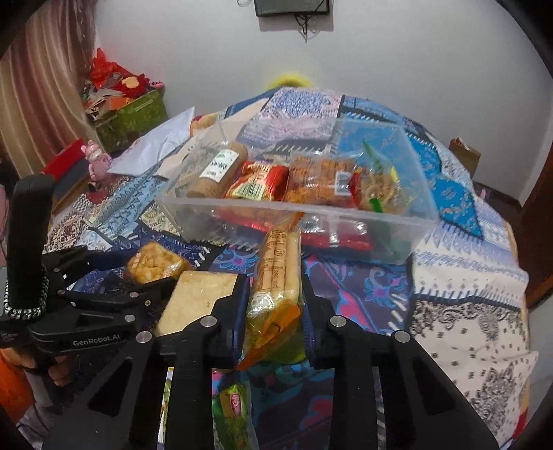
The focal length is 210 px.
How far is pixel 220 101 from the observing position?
126.1 centimetres

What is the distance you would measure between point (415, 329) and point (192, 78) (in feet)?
5.466

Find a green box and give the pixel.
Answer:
(135, 118)

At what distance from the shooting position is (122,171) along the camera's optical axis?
698 mm

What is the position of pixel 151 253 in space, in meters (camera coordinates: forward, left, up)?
(0.193, 0.121, -0.024)

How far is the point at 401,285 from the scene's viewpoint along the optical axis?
170 mm

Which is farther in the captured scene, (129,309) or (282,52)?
(282,52)

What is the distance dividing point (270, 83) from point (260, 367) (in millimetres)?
1383

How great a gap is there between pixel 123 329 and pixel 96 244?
0.942ft

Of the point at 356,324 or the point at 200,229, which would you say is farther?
the point at 200,229

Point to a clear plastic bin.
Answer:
(408, 225)

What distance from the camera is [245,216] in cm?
18.1

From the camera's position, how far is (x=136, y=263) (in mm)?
186

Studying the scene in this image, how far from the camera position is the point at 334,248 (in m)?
0.191

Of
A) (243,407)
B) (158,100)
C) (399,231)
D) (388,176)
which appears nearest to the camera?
(243,407)

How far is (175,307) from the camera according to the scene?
0.144m

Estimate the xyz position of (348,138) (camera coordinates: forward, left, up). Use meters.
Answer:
(0.260, -0.106, 0.124)

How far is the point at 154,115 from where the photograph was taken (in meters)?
1.262

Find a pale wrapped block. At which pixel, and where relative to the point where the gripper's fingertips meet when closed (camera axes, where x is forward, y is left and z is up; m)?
[197,298], offset (0.016, 0.054, -0.013)

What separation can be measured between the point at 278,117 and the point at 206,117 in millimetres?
398
